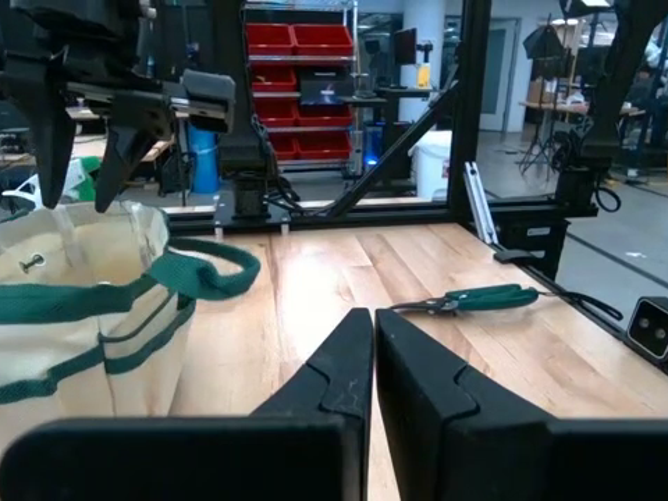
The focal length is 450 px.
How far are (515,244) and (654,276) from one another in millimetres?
1961

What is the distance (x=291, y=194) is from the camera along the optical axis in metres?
0.793

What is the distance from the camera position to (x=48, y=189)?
284 mm

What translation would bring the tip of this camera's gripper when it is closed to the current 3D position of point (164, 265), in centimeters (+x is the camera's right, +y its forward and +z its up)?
(-10.2, 13.4, 1.2)

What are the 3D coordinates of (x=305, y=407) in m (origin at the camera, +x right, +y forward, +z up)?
(-0.004, 0.062, -0.021)

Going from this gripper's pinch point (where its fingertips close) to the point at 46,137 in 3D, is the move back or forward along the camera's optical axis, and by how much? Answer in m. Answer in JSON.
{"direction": "forward", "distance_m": 0.172}

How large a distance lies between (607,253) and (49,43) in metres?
2.851

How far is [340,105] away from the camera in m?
3.137

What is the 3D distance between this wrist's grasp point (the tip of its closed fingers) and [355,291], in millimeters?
442

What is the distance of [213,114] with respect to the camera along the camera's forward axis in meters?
0.328

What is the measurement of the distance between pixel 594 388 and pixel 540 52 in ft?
13.132

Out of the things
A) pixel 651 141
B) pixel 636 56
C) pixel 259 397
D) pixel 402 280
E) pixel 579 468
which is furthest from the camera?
pixel 651 141

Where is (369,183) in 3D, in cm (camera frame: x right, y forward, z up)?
(6.2, 78.7, 11.7)

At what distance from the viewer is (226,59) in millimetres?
625

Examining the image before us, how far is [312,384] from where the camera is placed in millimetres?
69

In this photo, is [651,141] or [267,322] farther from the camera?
[651,141]

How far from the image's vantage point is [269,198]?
2.562 feet

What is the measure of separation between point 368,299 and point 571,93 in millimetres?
3800

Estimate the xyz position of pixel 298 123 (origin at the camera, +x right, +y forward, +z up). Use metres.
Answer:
(-0.246, 3.124, 0.880)

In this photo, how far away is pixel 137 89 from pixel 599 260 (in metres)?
2.679

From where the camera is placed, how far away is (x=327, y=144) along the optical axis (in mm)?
3242

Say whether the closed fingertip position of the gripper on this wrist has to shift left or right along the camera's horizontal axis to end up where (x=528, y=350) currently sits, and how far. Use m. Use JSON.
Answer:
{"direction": "right", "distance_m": 0.177}

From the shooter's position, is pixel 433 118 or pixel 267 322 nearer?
pixel 267 322

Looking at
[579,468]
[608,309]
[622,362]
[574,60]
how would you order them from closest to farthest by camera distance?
[579,468], [622,362], [608,309], [574,60]

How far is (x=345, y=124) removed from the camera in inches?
125.16

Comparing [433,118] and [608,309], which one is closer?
[608,309]

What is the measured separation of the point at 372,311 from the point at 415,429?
1.425 feet
